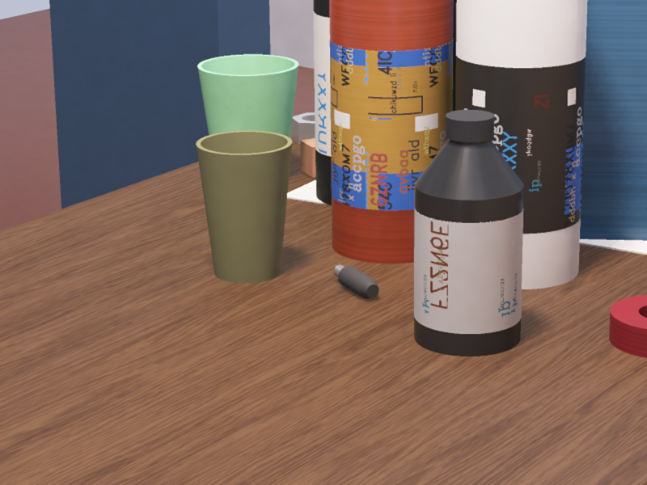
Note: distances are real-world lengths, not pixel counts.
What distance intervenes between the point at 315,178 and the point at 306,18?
4708 mm

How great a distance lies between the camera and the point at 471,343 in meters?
1.125

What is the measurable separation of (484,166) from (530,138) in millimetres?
119

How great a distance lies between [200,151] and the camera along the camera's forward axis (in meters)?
1.246

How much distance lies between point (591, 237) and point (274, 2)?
16.371ft

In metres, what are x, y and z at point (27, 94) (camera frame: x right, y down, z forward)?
(-0.956, -0.477, 5.879)

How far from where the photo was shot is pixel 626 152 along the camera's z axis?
132.5cm

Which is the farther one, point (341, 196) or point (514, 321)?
point (341, 196)

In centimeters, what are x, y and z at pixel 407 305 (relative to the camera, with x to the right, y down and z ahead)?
(5.6, 4.3, 121.8)

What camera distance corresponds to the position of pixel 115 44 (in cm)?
369.6

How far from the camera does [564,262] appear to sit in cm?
125.3

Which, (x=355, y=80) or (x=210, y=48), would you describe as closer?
(x=355, y=80)

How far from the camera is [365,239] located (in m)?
1.303

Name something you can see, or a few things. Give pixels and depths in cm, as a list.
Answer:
- plug (357, 281): 123.1 cm

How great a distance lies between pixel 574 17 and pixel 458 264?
20.5 cm

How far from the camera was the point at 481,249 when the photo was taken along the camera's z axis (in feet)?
3.631

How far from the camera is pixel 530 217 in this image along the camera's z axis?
1.231m

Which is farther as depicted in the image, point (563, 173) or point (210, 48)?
point (210, 48)
